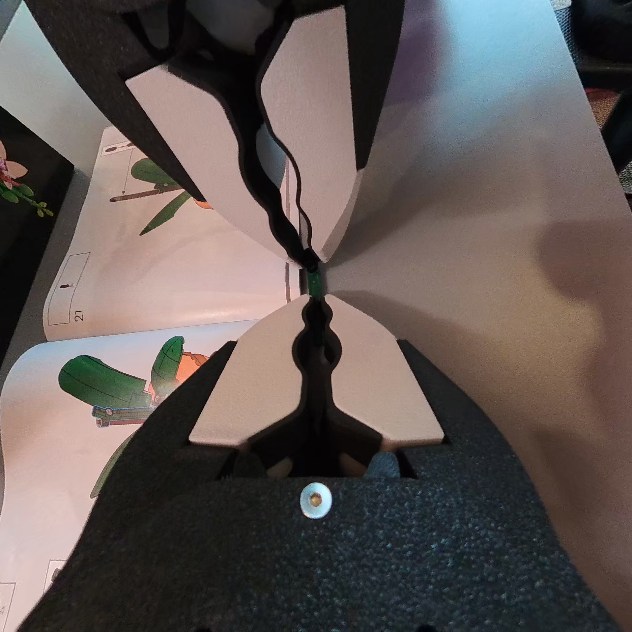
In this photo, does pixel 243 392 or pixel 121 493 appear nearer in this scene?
pixel 121 493

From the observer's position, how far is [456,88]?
181 millimetres

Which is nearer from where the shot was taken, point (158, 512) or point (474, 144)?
point (158, 512)

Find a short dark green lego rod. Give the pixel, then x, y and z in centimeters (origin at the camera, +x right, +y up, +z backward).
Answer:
(314, 282), at (-0.1, 2.0, -15.4)

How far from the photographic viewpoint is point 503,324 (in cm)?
13.2

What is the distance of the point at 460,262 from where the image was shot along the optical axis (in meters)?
0.145

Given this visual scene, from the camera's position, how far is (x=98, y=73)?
0.076 metres

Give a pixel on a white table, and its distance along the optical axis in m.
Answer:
(479,205), 0.153 m

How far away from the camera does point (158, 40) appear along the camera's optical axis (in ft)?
0.228

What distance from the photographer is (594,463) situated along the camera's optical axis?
4.33 inches

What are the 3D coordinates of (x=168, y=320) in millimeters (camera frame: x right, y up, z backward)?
(-93, -3, -167)

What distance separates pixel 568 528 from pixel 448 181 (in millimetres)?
176

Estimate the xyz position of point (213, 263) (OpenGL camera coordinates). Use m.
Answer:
(-0.067, 0.035, -0.174)

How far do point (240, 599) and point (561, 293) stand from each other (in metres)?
0.170

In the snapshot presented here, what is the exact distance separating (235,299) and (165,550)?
0.131 meters

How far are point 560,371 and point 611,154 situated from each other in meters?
0.384

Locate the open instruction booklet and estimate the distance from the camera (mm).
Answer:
[171,273], 178 mm

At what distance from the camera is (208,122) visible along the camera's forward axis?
84 mm

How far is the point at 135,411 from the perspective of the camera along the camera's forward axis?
0.142 m

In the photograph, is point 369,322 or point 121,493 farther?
point 369,322
